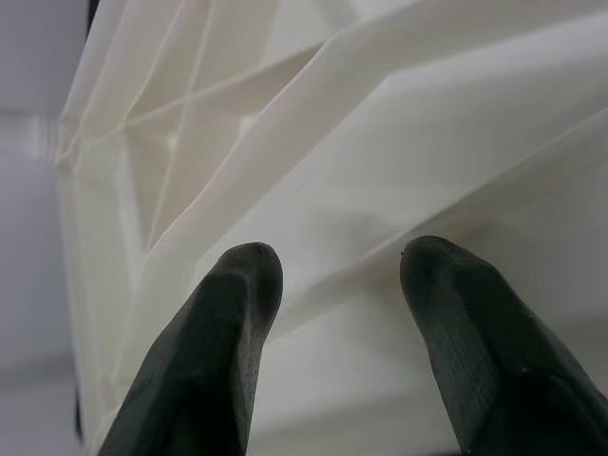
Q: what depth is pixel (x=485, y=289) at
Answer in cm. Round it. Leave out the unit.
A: 7
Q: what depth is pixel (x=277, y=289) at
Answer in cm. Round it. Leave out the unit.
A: 10
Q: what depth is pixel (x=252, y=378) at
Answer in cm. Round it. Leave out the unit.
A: 7
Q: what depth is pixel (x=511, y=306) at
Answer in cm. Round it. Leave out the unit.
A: 7
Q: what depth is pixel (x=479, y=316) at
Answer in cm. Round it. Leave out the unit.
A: 6
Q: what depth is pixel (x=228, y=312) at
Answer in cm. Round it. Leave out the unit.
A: 7
